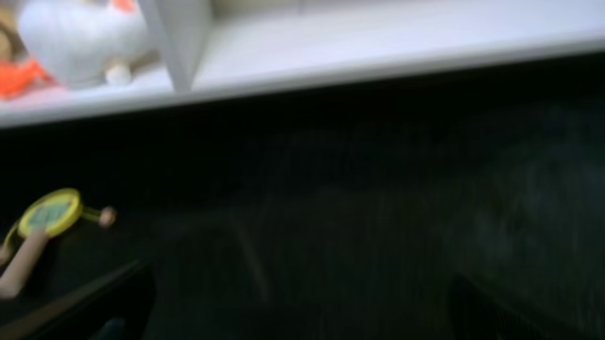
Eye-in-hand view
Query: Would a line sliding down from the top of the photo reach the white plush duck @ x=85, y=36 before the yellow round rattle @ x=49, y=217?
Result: Yes.
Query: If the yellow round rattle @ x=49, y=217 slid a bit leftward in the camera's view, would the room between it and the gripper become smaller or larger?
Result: Larger.
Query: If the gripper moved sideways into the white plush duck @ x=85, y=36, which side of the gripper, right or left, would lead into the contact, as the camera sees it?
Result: Left.
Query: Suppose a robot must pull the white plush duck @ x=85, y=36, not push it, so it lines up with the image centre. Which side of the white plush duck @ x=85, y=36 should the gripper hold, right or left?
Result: Right.
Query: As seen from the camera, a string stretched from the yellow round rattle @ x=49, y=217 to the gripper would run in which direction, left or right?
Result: Right.
